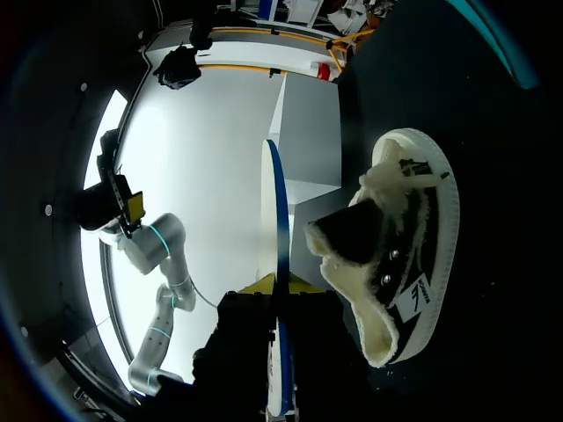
camera-to-shoe seen at (400, 255) distance - 11 centimetres
the surface at (382, 66) to the surface at (363, 144) dist - 16 centimetres
the surface at (314, 73) camera range - 183 centimetres
the surface at (382, 66) distance to camera - 22 centimetres
line length the shoe seen at (400, 255) to the surface at (425, 121) - 17 centimetres
the surface at (337, 201) z distance from camera - 39 centimetres
which farther the surface at (393, 308) vs the surface at (425, 121) - the surface at (425, 121)
the surface at (387, 163) depth from viewpoint - 13 centimetres
